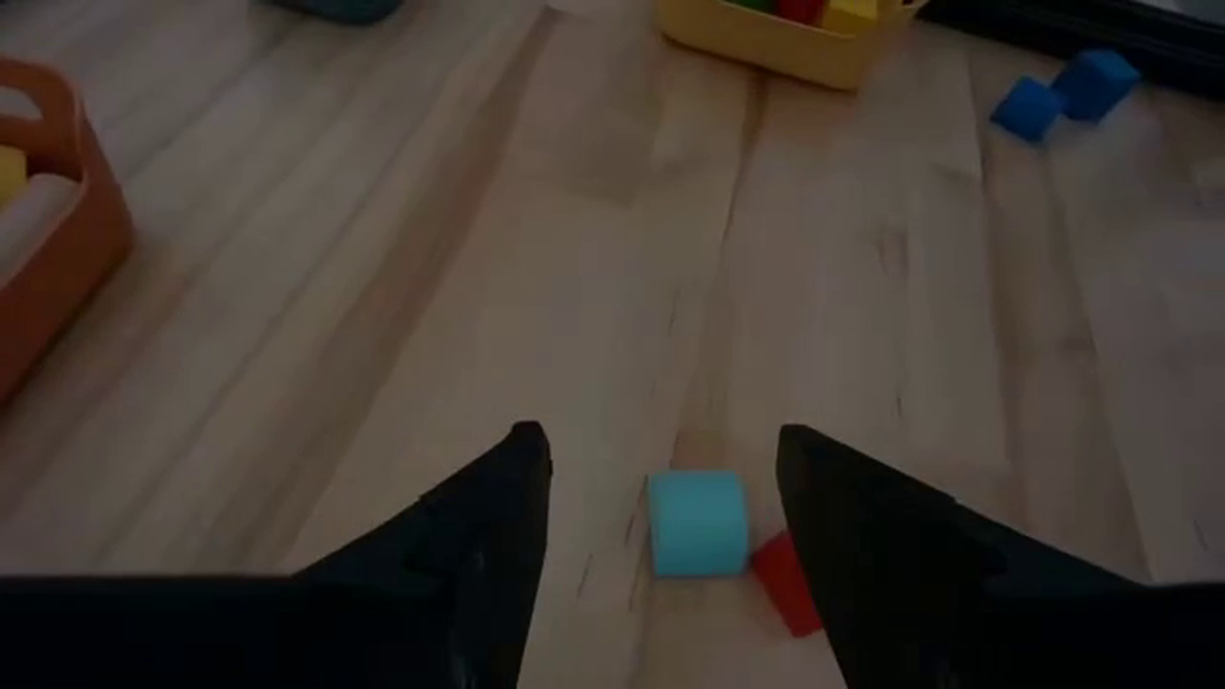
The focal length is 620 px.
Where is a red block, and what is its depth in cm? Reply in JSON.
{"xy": [783, 578], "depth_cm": 19.5}
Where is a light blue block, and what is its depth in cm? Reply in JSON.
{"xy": [693, 521], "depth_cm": 19.6}
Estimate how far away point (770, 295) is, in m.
0.277
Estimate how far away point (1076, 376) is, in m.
0.277
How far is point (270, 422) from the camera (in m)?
0.214
